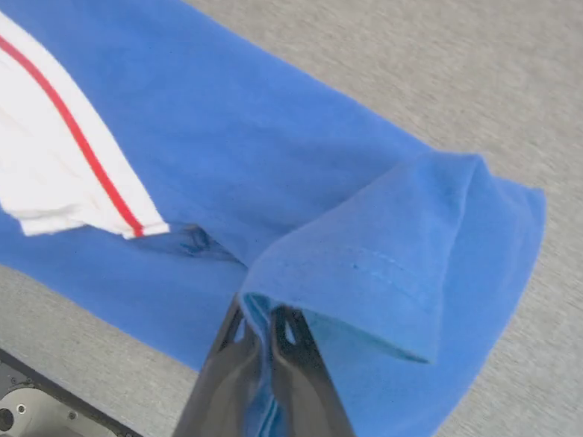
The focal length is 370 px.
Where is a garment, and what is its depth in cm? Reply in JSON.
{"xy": [254, 231], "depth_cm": 17.7}
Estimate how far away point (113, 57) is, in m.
0.177
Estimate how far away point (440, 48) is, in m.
0.165
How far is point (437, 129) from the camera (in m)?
0.166
